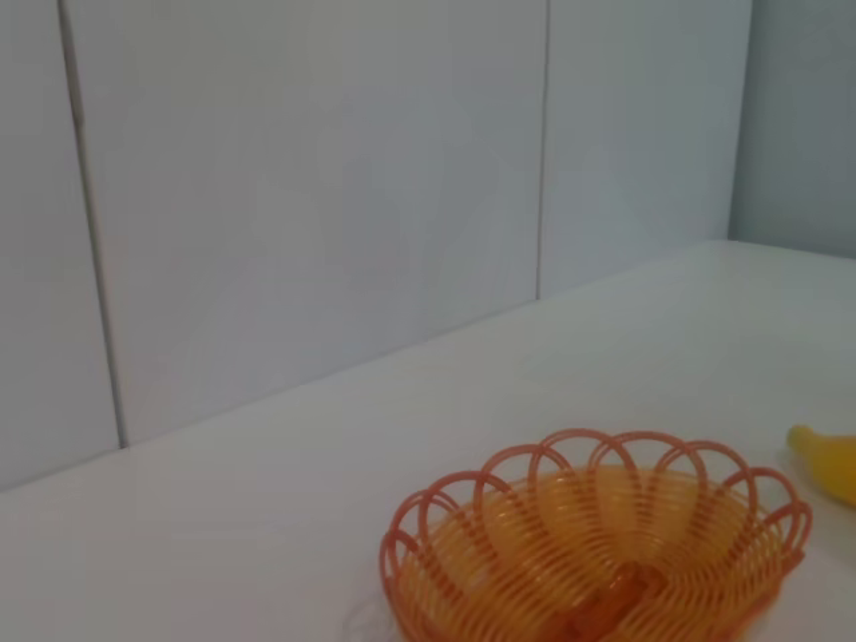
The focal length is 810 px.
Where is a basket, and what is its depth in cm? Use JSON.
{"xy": [595, 549], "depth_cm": 34.6}
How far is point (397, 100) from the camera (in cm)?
54.0
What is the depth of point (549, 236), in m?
0.71
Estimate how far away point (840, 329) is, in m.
0.64
